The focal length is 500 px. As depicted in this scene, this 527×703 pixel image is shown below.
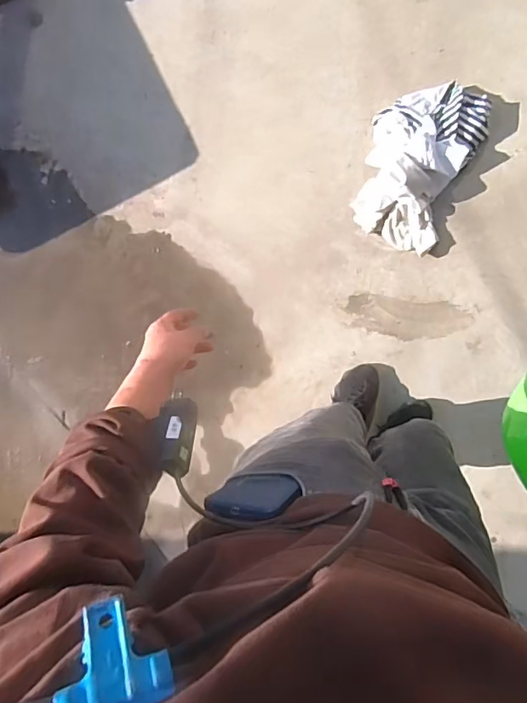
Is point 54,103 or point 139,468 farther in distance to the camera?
point 54,103

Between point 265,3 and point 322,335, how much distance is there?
0.89 metres

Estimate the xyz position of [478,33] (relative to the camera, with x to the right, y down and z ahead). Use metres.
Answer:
(0.535, -0.793, 1.161)

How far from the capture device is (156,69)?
4.227ft

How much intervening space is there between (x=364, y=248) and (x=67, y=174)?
819 millimetres

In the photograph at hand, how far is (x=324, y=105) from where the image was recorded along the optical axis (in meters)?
1.25

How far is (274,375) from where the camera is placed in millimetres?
1313

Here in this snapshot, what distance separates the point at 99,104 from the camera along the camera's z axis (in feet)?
4.30

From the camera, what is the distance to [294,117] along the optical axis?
49.97 inches

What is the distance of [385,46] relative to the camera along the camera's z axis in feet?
3.90

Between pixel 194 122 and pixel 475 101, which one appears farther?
pixel 194 122

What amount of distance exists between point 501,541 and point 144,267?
44.59 inches

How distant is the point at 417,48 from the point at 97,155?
86.8cm

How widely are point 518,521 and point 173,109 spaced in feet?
4.41

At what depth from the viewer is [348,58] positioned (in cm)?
122.2

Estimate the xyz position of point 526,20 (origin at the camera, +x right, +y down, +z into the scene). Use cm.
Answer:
(65.9, -83.1, 115.5)

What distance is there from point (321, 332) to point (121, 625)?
1.12 metres

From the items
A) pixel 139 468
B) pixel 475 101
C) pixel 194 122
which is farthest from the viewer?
pixel 194 122

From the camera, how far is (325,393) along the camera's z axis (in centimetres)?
129.2

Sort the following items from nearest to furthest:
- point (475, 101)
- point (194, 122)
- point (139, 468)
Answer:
point (139, 468) < point (475, 101) < point (194, 122)

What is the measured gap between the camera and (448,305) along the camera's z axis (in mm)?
1238

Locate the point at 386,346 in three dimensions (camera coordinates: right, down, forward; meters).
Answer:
(0.317, -0.014, 1.274)

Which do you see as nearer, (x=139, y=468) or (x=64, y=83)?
(x=139, y=468)
